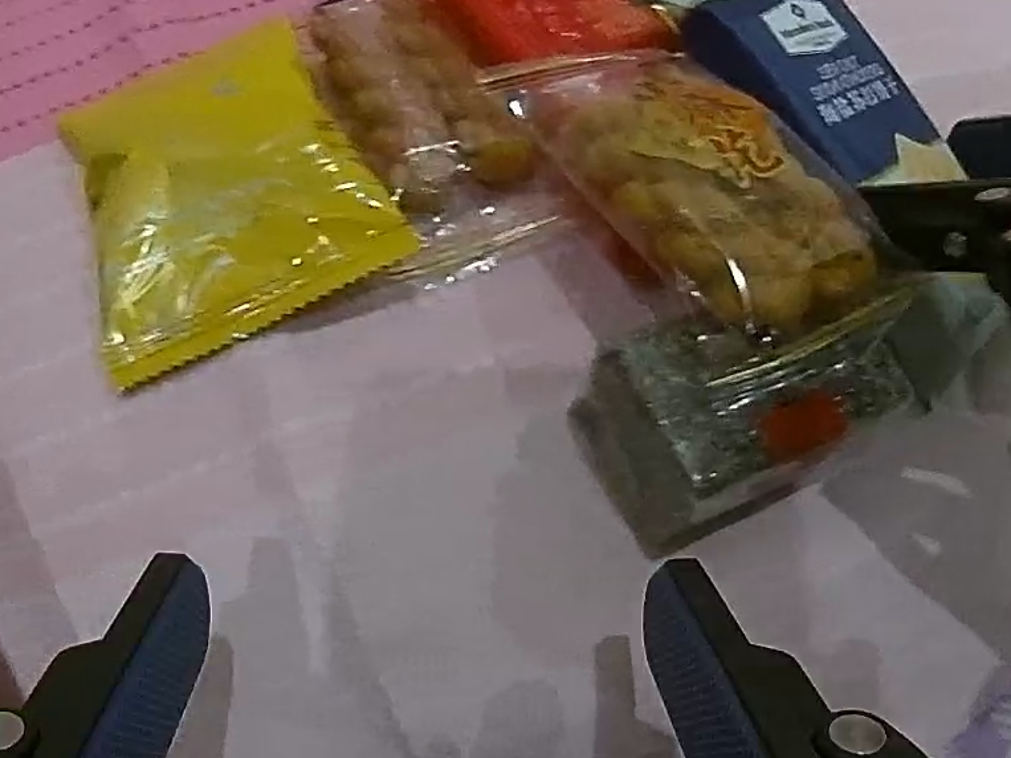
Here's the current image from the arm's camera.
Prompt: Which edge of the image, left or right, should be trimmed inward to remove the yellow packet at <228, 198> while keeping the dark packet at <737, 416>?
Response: Left.

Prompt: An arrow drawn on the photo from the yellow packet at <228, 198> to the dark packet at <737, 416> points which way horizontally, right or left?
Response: Right.

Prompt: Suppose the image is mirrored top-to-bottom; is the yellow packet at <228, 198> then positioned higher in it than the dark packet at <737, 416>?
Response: No.

